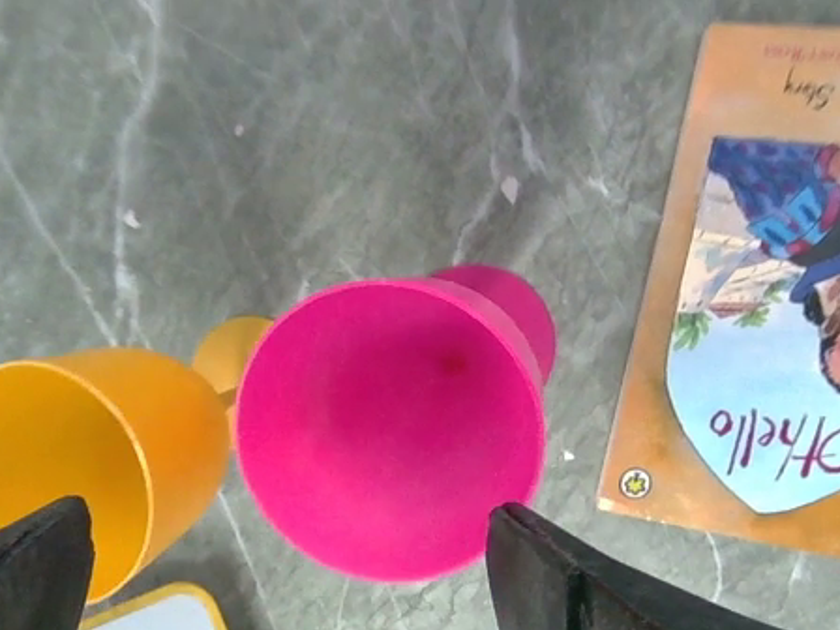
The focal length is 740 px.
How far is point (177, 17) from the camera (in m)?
0.354
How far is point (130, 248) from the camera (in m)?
0.393
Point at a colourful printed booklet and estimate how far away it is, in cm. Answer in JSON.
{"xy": [760, 426], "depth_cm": 30.3}
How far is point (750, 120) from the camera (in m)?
0.276
